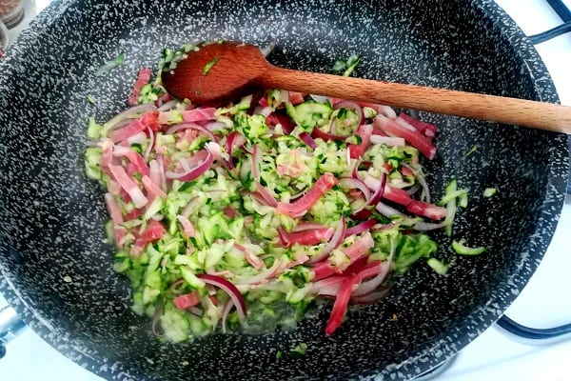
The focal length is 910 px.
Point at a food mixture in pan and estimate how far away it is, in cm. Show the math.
Position in the image: (265, 205)
Edges: (105, 199), (464, 205)
Span in the image = √((464 − 105)² + (205 − 199)²) = 359 px
Real span ≈ 19.7 cm
Depth = focal length × real span ÷ span in the image = 910 × 19.7 ÷ 359 = 49.9 cm
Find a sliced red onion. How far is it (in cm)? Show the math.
Position in the image: (192, 127)
Edges: (170, 126), (213, 134)
Span in the image = √((213 − 170)² + (134 − 126)²) = 44 px
Real span ≈ 2.5 cm
Depth = focal length × real span ÷ span in the image = 910 × 2.5 ÷ 44 = 51.7 cm
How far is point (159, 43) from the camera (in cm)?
54.9
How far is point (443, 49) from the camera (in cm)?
52.3
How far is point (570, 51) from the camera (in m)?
0.58
